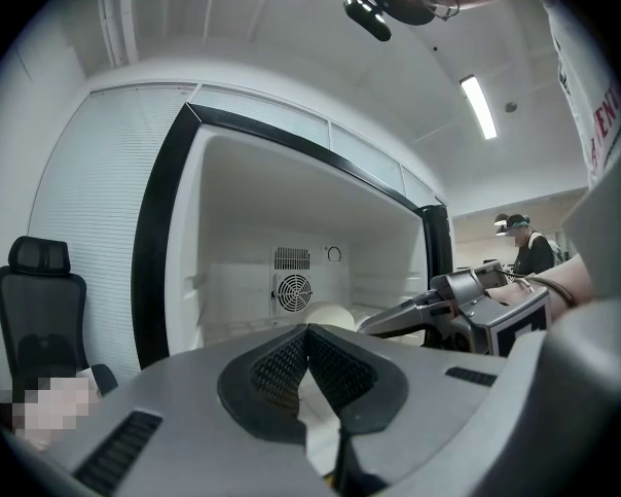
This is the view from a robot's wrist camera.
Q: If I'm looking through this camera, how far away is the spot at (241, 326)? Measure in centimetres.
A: ~24.8 centimetres
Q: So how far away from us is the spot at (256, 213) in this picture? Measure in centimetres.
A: ~21.9 centimetres
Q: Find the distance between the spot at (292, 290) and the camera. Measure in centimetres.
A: ~30.8 centimetres
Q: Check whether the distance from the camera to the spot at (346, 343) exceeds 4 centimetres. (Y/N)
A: Y
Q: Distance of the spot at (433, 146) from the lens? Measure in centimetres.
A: ~189.8 centimetres
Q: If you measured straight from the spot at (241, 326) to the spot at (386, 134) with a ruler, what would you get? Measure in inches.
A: ~91.5 inches
